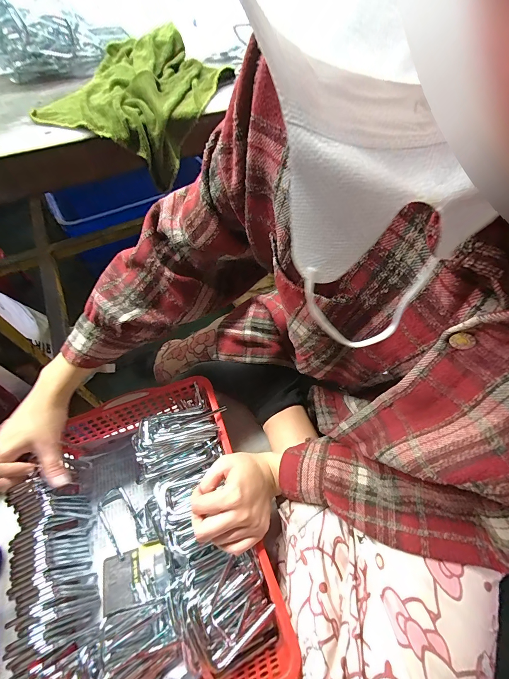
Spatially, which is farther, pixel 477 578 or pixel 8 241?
pixel 8 241

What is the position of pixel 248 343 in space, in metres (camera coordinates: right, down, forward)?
(-0.010, 0.006, 0.531)

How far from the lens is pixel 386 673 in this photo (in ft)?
0.853

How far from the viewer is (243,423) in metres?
0.525

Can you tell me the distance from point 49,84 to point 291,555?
742 mm

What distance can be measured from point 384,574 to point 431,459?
0.164 metres

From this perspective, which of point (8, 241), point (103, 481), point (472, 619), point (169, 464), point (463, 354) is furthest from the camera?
point (8, 241)

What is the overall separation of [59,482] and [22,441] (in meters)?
0.068

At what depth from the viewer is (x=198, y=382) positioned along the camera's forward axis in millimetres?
472

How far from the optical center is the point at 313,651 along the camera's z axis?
29.8 centimetres

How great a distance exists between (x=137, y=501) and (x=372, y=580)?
0.332 meters

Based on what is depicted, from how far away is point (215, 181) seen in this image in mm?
279

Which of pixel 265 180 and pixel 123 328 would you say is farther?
pixel 123 328

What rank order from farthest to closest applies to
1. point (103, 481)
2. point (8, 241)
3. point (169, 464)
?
1. point (8, 241)
2. point (103, 481)
3. point (169, 464)

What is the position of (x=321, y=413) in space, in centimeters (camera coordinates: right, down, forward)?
(9.7, 10.8, 43.2)

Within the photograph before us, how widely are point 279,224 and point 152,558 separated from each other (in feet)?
1.522

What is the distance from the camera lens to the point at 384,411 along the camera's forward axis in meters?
0.297

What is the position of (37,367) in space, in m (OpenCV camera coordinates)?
(-0.446, 0.057, 0.609)

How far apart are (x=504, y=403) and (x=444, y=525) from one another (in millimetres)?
187

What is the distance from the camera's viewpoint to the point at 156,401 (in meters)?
0.479

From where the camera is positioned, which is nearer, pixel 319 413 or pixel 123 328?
pixel 123 328

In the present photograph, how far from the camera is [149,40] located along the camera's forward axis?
448 millimetres

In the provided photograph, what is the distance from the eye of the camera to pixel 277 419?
476mm
